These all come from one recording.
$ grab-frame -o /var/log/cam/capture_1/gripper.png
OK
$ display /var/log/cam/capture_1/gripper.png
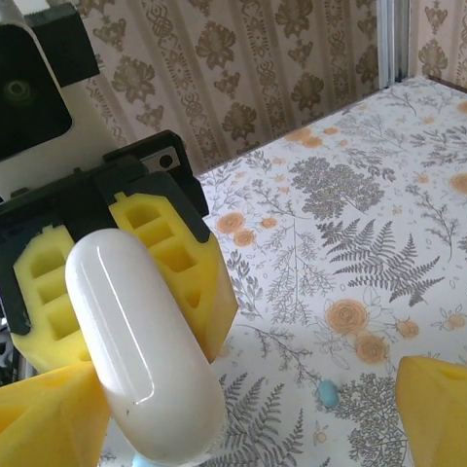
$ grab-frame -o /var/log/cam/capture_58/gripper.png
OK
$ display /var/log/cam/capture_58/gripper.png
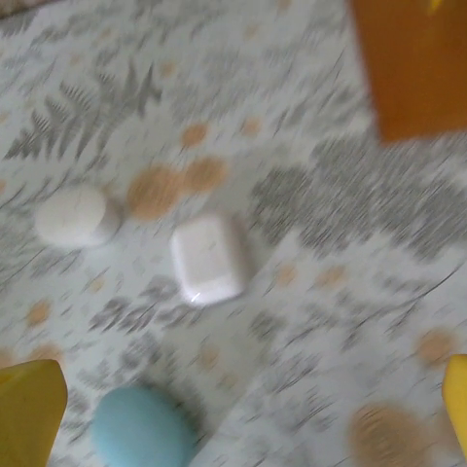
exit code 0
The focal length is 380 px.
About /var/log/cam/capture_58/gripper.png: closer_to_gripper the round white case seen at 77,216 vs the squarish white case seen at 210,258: The squarish white case.
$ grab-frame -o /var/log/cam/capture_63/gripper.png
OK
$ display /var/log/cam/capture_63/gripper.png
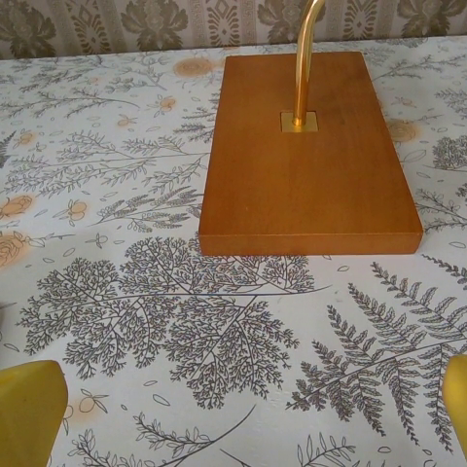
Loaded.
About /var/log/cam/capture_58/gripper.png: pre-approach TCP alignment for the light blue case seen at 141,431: Left 6 cm, down 11 cm.
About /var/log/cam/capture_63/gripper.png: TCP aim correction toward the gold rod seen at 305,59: Right 3 cm, up 7 cm.
